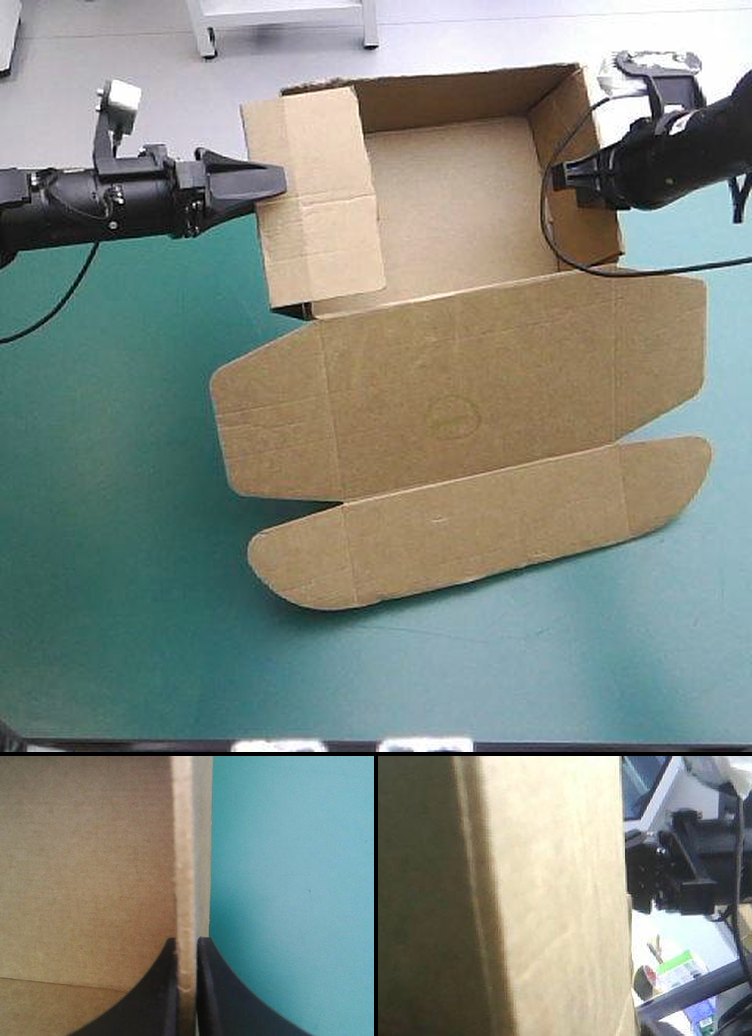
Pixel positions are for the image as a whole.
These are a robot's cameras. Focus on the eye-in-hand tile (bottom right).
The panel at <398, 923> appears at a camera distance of 3.9 inches.
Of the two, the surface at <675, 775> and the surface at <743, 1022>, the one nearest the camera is the surface at <743, 1022>.
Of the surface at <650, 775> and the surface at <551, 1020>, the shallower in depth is the surface at <551, 1020>.
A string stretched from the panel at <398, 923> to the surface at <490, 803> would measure 1.1 inches.
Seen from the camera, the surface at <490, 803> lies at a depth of 3.6 inches.
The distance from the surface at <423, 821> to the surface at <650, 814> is 154.6 inches.
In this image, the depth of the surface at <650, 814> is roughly 154.9 inches.
